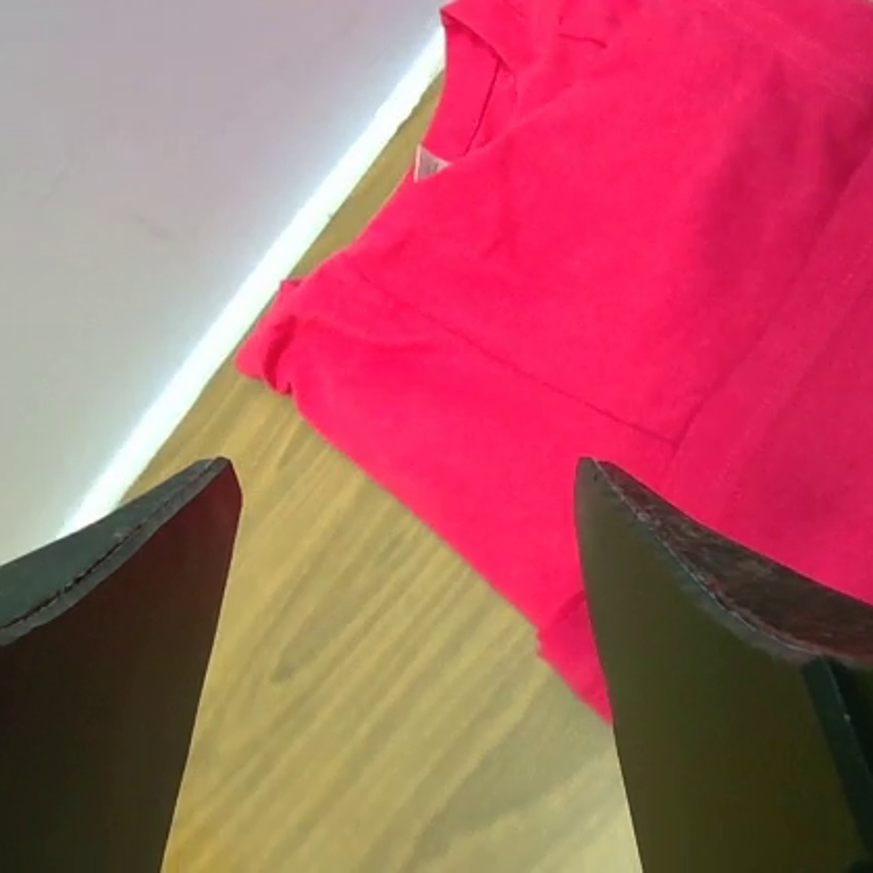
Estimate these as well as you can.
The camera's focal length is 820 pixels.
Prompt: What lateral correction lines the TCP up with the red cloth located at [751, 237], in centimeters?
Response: That's 11.2 centimeters to the right.

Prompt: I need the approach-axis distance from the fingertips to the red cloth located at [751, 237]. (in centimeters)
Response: The red cloth located at [751, 237]: 12.7 centimeters.

